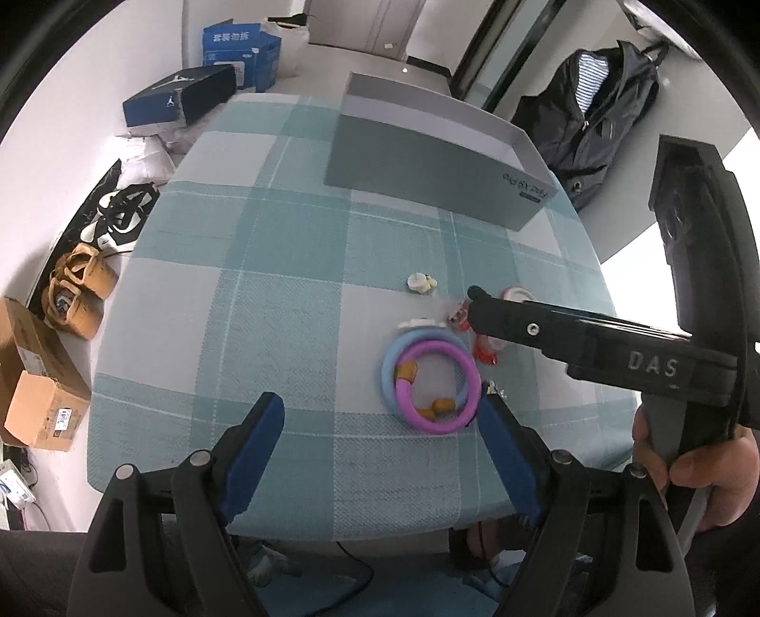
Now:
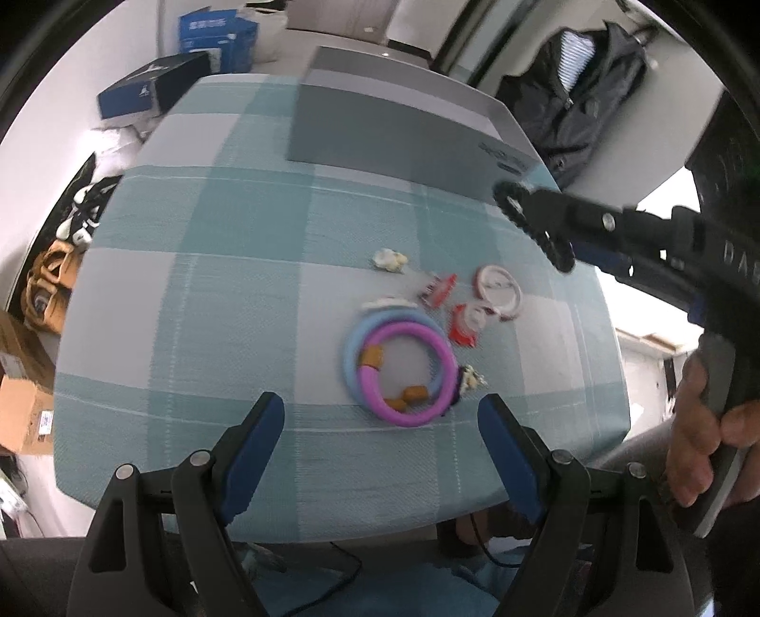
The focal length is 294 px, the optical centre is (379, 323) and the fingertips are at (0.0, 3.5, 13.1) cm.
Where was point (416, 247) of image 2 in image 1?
[445, 271]
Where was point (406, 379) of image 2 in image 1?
[436, 392]
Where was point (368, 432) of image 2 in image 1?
[400, 439]
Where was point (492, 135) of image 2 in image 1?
[515, 165]
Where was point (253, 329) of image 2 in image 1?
[297, 342]
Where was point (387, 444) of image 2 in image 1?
[416, 451]
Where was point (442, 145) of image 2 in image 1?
[469, 176]
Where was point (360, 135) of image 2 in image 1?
[395, 165]
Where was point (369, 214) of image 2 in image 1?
[402, 240]
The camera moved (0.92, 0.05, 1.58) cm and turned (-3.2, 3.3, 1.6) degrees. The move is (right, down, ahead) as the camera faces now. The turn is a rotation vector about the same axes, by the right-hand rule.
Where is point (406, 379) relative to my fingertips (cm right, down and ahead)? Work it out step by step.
In image 1: (436, 392)
Lens distortion: small
With the camera's turn undone = (436, 392) rotated by (3.2, -3.3, -1.6) degrees = (420, 373)
Parallax in x = 420 - 406 = 14 px
Pixels from centre = 420 - 379 = 41 px
Depth = (focal length * move right - pixels from centre * move ahead) / parallax = (294 * 0.92 - 41 * 1.58) / 14 = (270.48 - 64.78) / 14 = 205.7 / 14 = 14.7 cm
Right of the camera = (x - centre x) * depth / focal length = (406 - 379) * 14.7 / 294 = 1.3 cm
Down from the camera = (y - centre y) * depth / focal length = (379 - 323) * 14.7 / 294 = 2.8 cm
From the fingertips = (right, down, depth) - fingertips = (1.3, 2.8, 14.7) - (0.0, 3.5, 13.1) = (1.3, -0.7, 1.6) cm
Between the fingers? no
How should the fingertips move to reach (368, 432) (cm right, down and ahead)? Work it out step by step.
In image 1: (400, 439)
Lens distortion: small
With the camera's turn undone = (400, 439) rotated by (3.2, -3.3, -1.6) degrees = (386, 420)
Parallax in x = 386 - 368 = 18 px
Pixels from centre = 386 - 379 = 7 px
Depth = (focal length * move right - pixels from centre * move ahead) / parallax = (294 * 0.92 - 7 * 1.58) / 18 = (270.48 - 11.06) / 18 = 259.42 / 18 = 14.4 cm
Right of the camera: about -0.6 cm
Down from the camera: about 5.6 cm
From the fingertips = (right, down, depth) - fingertips = (-0.6, 5.6, 14.4) - (0.0, 3.5, 13.1) = (-0.6, 2.1, 1.3) cm
Between the fingers? no
